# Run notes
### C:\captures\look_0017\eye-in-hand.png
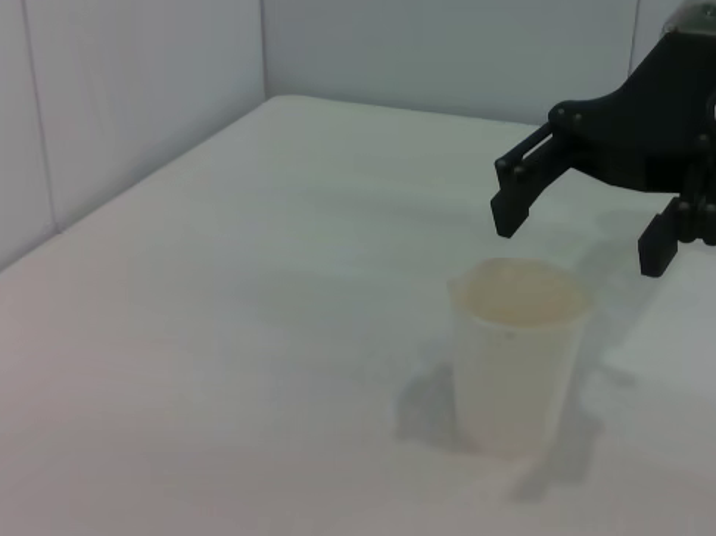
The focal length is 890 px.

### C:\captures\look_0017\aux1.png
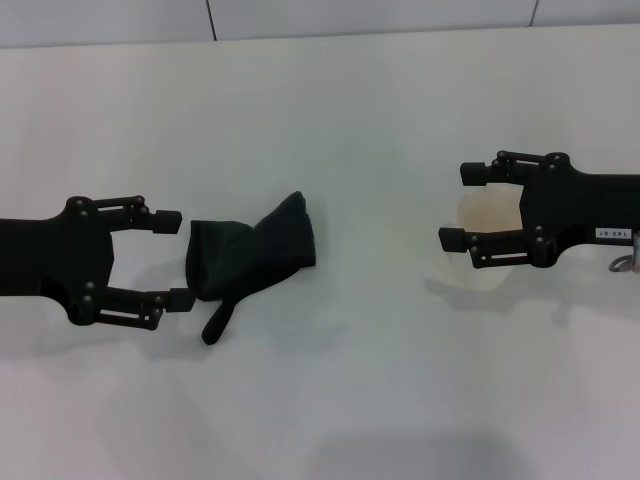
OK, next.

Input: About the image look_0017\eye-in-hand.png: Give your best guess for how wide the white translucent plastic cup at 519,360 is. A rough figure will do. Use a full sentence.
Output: Measured across, the white translucent plastic cup at 519,360 comes to 60 millimetres.
